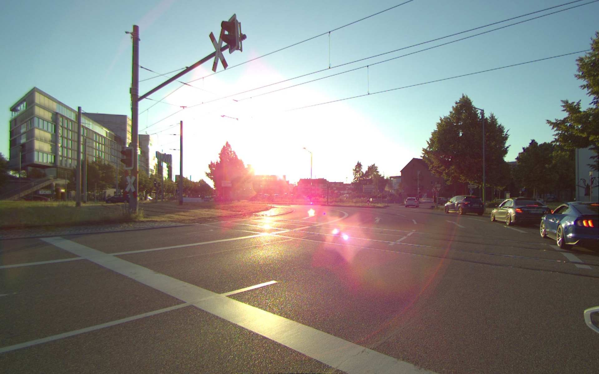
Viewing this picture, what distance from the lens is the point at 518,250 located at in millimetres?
8095

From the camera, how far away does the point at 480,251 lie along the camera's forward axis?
7823 mm

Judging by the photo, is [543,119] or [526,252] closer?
[526,252]

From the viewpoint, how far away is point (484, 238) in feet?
33.1

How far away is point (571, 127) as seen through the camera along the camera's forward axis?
1548 centimetres

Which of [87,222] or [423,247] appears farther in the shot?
[87,222]

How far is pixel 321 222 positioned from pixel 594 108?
13.5m

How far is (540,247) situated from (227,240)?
8813 millimetres

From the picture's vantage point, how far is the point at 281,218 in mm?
16156

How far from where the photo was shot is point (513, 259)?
6986 mm

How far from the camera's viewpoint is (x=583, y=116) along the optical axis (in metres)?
15.0

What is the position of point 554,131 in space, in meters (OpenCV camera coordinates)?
(15.30, -3.37, 18.59)

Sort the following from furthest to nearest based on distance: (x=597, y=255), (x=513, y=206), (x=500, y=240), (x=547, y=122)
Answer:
(x=547, y=122) > (x=513, y=206) > (x=500, y=240) > (x=597, y=255)

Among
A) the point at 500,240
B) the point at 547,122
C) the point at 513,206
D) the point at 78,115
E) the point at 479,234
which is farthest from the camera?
the point at 78,115

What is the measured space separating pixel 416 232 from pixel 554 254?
4086mm

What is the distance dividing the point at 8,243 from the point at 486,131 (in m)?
37.9

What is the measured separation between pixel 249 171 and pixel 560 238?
243 feet

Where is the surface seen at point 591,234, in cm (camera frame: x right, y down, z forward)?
(740, 111, 784)

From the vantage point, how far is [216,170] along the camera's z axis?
7470cm

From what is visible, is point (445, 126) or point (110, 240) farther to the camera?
point (445, 126)

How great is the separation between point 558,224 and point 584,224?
2.53ft

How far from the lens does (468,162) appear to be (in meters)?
31.2

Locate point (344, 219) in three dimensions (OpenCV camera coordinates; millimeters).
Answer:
(2229, 1508, 16036)
